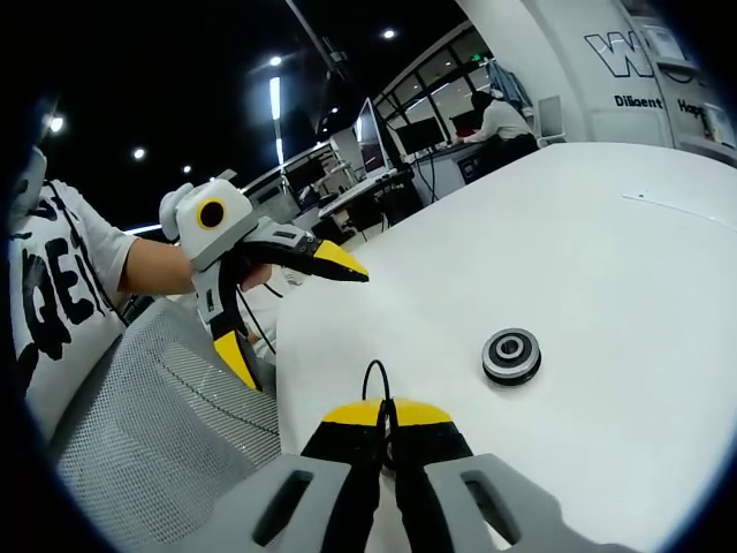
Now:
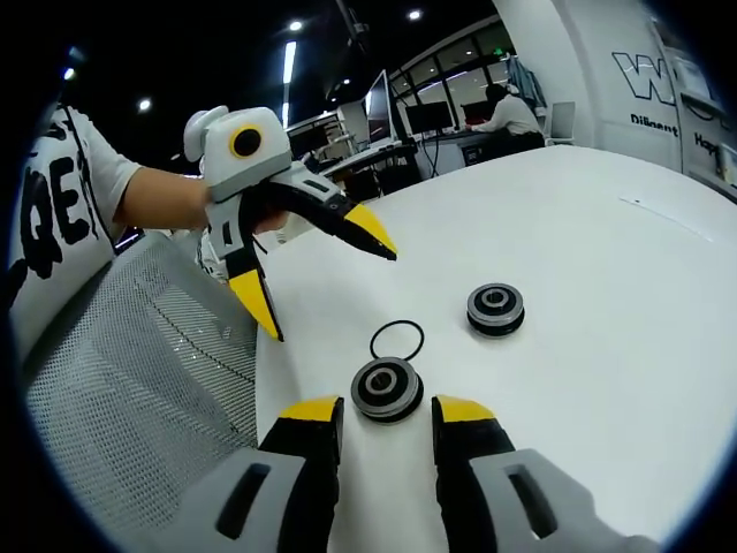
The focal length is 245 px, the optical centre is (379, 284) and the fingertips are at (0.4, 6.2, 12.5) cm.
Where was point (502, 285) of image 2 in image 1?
[515, 330]
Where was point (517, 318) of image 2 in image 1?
[534, 364]
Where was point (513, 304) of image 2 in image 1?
[528, 351]
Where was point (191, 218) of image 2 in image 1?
[185, 285]
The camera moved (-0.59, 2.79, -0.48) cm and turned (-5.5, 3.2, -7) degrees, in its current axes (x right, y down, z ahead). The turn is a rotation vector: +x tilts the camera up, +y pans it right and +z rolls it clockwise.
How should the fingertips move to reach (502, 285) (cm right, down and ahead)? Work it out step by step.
Match in image 1: (515, 330)
Lens distortion: too large to triangulate
Estimated depth ≈ 16.7 cm
Right of the camera ≈ 9.2 cm
Down from the camera ≈ 0.0 cm
From the fingertips = (right, down, depth) − fingertips = (9.2, 0.0, 16.7) − (0.4, 6.2, 12.5) = (8.8, -6.2, 4.2) cm
Between the fingers? no
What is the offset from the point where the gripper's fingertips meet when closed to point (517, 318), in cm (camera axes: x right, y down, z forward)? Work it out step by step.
Match in image 1: (534, 364)
Lens distortion: too large to triangulate
Estimated depth ≈ 14.5 cm
Right of the camera ≈ 9.3 cm
Down from the camera ≈ 2.3 cm
From the fingertips = (right, down, depth) − fingertips = (9.3, 2.3, 14.5) − (0.4, 6.2, 12.5) = (8.9, -3.9, 2.0) cm
Between the fingers? no
